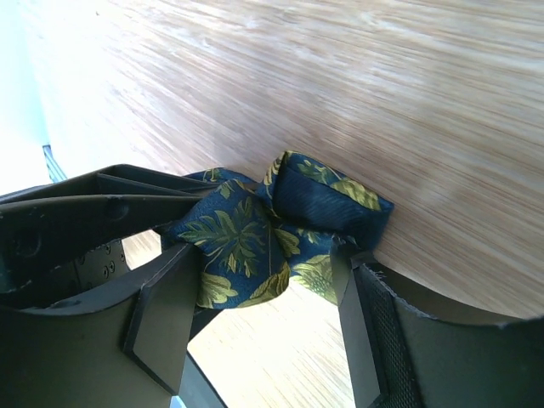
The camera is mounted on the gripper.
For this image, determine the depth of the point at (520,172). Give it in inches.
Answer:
3.7 in
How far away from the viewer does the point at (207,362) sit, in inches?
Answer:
13.1 in
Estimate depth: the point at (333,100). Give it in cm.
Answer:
13.6 cm
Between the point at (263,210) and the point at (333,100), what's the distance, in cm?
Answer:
5.8 cm
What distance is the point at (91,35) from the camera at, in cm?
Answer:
31.7 cm
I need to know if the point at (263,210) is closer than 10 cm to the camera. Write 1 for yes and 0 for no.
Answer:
0
